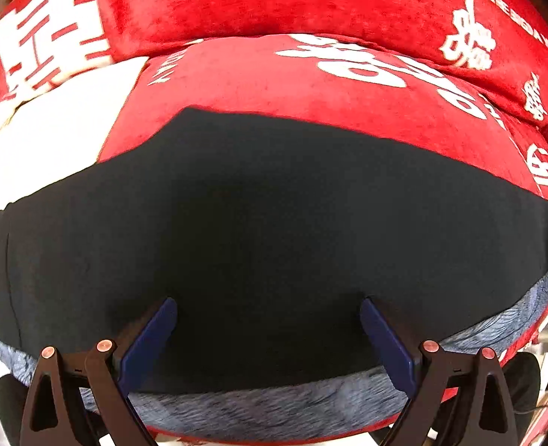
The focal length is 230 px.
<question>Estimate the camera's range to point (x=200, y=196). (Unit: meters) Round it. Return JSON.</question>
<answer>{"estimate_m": 0.12}</answer>
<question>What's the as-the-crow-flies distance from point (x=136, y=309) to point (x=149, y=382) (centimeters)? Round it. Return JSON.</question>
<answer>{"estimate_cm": 4}</answer>
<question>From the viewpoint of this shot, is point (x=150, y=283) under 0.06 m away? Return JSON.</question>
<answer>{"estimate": false}</answer>
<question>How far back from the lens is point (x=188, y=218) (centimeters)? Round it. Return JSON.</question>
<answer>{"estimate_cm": 12}</answer>
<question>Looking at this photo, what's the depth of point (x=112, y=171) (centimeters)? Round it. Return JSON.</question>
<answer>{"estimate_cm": 12}</answer>
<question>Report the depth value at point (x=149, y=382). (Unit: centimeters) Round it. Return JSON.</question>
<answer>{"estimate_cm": 9}</answer>
